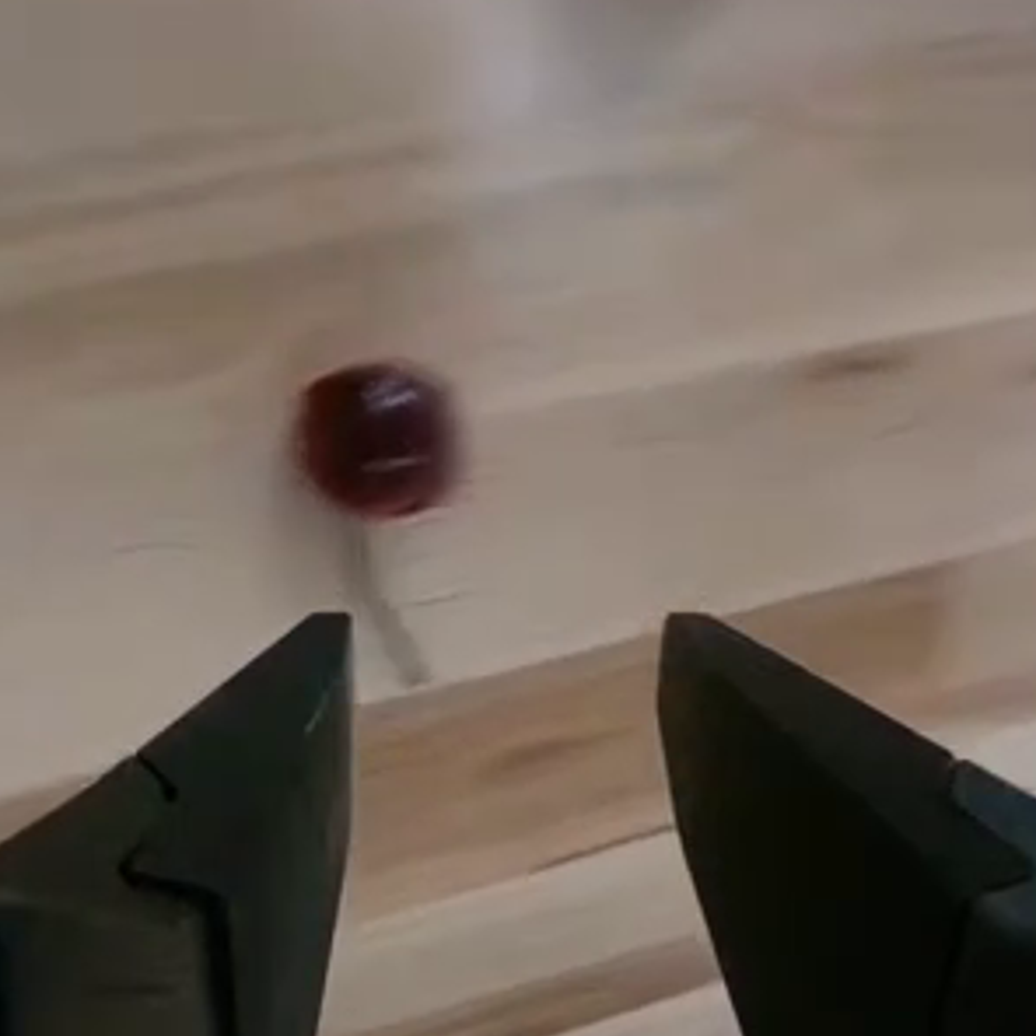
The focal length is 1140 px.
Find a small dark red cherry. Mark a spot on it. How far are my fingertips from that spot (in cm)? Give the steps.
Where the fingertips would meet: at (528, 673), depth ≈ 11.0 cm
Small dark red cherry: at (372, 432), depth ≈ 14.1 cm
Forward = object depth - fingertip depth = 14.1 - 11.0 = 3.1 cm
Right of the fingertips ≈ -1.6 cm
Down from the fingertips ≈ -2.4 cm
Distance = √(forward² + right² + down²) = √(3.1² + (-1.6)² + (-2.4)²) = 4.2 cm
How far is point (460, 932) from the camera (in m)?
0.199
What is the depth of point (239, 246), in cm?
13.9
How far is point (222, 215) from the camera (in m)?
0.137
